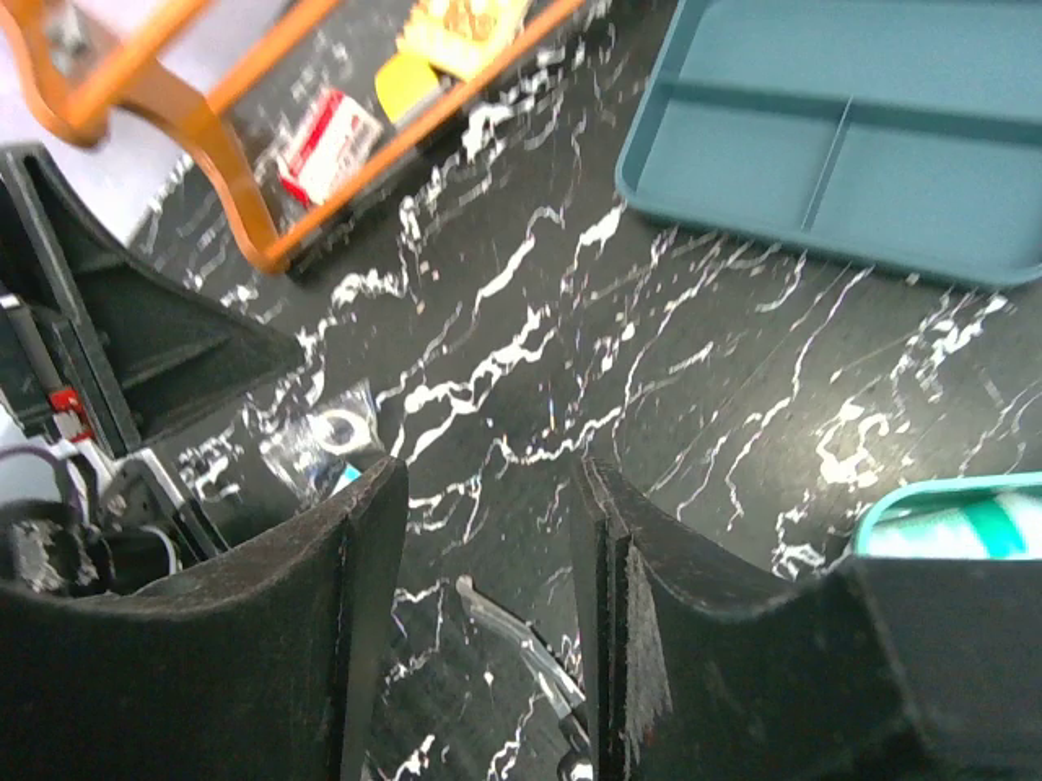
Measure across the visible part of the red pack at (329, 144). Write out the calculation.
Real size ≈ 8.4 cm
Edge pixels: (291, 196), (359, 105)
Size in the image = √((359 − 291)² + (196 − 105)²) = 114 px
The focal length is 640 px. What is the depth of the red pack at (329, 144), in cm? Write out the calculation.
Depth = focal length × real size ÷ size in the image = 640 × 8.4 ÷ 114 = 47.2 cm
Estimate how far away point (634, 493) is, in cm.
11.7
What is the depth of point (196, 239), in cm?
54.7
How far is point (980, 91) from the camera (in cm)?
31.5
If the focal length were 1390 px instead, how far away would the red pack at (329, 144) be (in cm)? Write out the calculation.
Depth = focal length × real size ÷ size in the image = 1390 × 8.4 ÷ 114 = 102.4 cm
